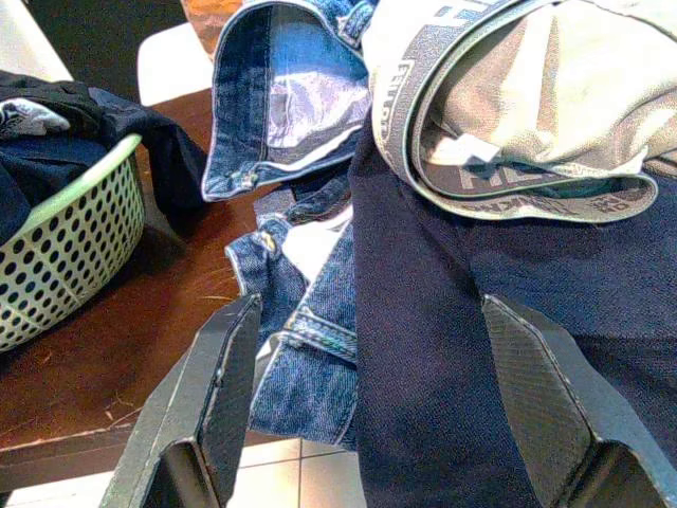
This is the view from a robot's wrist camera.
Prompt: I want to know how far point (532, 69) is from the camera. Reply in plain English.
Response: Point (532, 69) has a depth from the camera of 14.7 cm.

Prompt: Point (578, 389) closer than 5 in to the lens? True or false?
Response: True

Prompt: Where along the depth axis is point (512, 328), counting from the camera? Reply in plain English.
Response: The depth of point (512, 328) is 9.6 cm.

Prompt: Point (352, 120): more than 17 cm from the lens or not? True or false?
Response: True

